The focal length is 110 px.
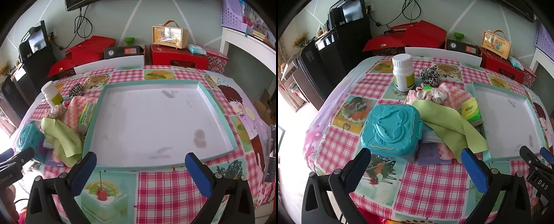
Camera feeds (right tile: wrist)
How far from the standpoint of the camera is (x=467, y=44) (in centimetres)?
38.1

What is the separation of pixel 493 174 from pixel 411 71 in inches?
10.58

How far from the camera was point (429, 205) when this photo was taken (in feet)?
0.447

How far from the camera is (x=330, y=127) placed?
235mm

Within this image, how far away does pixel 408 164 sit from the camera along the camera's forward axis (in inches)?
7.40

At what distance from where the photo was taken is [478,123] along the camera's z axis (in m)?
0.193

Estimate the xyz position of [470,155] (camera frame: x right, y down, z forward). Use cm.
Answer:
(4.9, 3.3, 8.2)

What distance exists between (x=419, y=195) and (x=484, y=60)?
26.26 inches

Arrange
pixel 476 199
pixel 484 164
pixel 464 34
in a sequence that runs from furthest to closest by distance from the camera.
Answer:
pixel 464 34 > pixel 476 199 > pixel 484 164

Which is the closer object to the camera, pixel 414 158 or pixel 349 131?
pixel 414 158

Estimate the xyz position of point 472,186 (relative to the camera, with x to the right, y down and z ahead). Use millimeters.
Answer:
(107, 128, 149)

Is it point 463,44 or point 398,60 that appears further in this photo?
point 463,44

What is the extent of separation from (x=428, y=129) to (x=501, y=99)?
29.3cm

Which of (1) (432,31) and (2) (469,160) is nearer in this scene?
(2) (469,160)

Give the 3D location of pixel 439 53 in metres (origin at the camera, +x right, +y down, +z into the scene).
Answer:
(0.119, -0.321, 0.444)

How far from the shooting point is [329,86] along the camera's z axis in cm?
49.7

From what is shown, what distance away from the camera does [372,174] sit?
0.574 ft

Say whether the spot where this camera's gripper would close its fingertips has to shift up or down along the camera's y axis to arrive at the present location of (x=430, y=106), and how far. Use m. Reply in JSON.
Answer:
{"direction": "up", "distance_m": 0.056}

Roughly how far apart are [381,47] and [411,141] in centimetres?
61.6

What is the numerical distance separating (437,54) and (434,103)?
402 millimetres

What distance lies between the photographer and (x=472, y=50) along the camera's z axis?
0.393 m

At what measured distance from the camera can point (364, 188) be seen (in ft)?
0.509

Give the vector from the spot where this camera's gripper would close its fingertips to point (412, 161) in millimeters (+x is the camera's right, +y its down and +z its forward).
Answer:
(-5, 42, 49)

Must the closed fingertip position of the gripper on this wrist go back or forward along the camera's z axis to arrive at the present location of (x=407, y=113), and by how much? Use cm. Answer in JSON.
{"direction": "forward", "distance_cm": 2.0}

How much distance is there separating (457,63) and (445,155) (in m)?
0.400

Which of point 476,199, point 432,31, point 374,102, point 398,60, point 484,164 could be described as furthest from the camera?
point 432,31

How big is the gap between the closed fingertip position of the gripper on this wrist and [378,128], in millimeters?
53
